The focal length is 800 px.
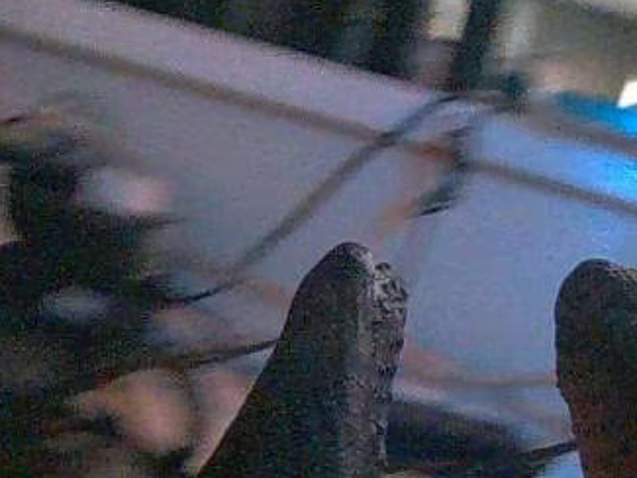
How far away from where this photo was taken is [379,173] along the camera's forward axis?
1.683 feet

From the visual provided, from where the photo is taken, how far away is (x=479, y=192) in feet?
1.63

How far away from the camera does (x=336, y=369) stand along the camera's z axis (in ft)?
0.24

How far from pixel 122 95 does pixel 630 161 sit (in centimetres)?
34.1

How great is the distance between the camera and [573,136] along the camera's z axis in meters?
0.48

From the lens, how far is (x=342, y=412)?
7.0 centimetres

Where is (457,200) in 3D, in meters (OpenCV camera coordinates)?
(0.090, -0.025, 0.502)

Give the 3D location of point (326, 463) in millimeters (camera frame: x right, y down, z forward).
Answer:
(1, 18, 65)

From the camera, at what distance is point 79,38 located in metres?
0.56

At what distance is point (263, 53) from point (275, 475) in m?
0.48

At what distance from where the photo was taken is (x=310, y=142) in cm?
52.3

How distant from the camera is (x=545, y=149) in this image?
483 mm

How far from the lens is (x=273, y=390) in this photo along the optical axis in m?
0.07

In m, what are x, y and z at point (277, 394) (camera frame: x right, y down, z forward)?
(-0.004, 0.014, 0.073)

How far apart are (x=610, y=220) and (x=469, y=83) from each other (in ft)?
0.42
